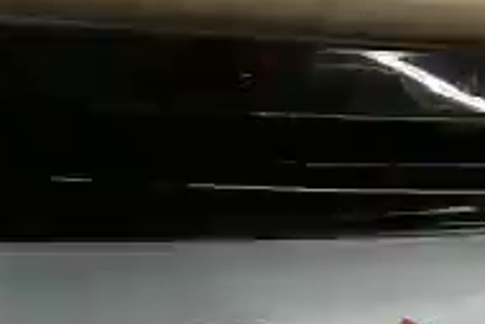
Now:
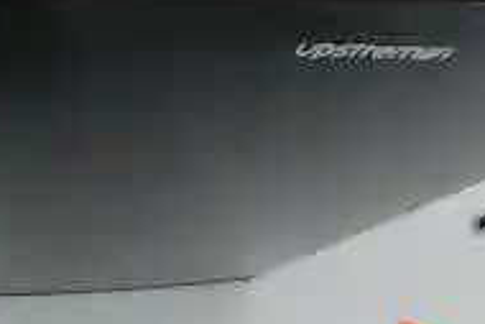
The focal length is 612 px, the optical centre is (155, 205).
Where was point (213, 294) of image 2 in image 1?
out of view
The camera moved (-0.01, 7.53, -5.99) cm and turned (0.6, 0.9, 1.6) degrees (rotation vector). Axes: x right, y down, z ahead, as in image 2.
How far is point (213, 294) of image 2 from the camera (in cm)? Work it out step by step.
In image 1: out of view, so can't triangulate
Depth ≈ 100.1 cm
